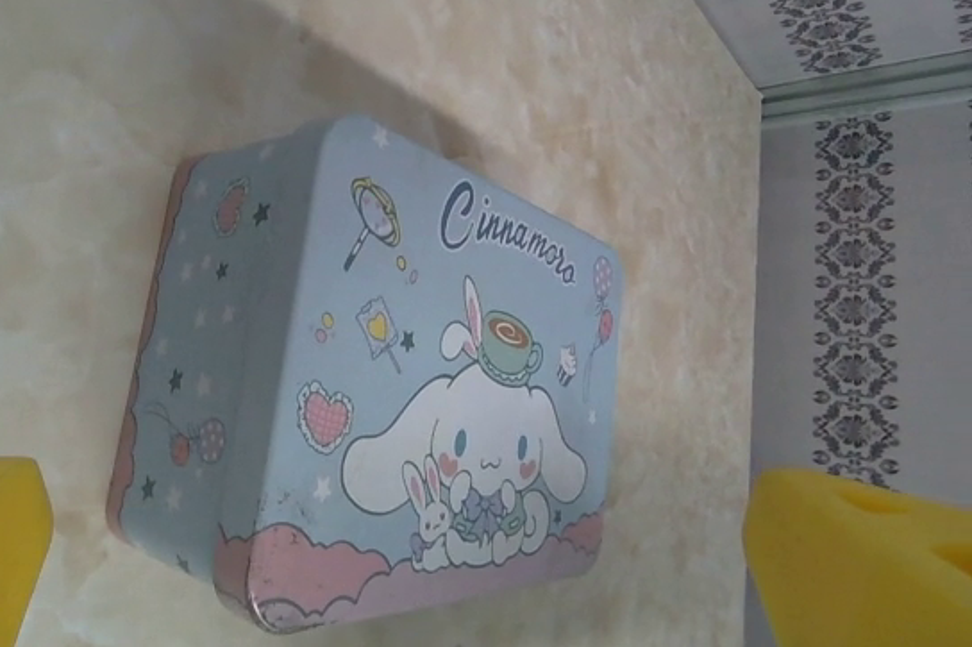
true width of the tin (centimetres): 12.6
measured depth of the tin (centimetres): 19.0
